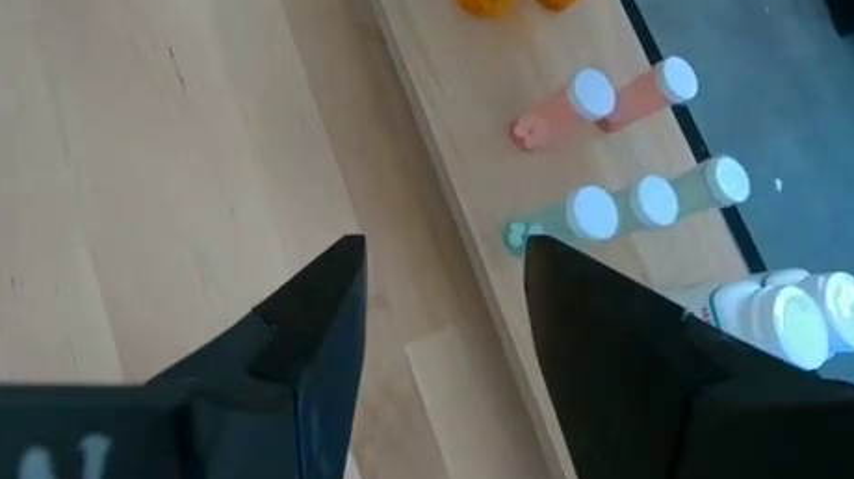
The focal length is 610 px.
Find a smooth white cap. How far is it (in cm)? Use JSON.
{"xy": [591, 201], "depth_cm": 28.7}
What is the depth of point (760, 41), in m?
2.087
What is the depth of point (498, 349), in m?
0.363
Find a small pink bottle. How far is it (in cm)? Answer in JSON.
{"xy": [582, 99], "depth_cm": 30.8}
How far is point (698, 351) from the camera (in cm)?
6.7
